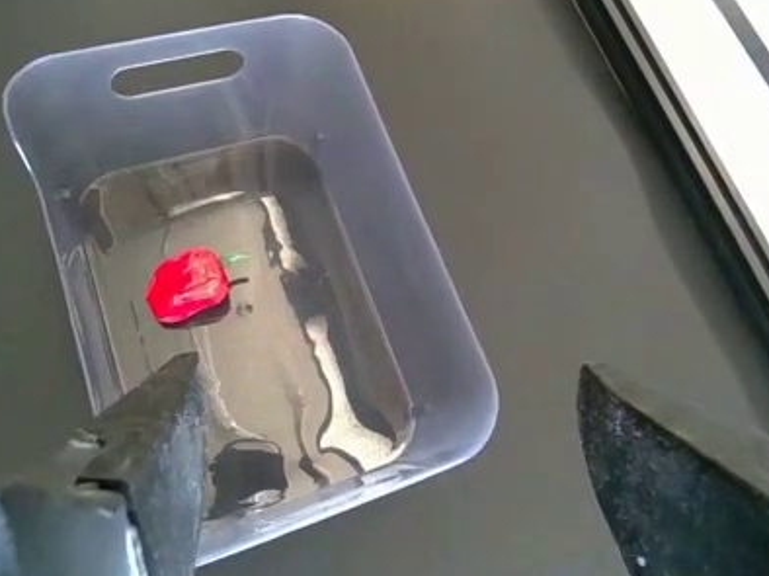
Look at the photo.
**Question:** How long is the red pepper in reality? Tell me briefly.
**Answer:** Estimated 3.9cm.

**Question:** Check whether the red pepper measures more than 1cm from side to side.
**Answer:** Yes.

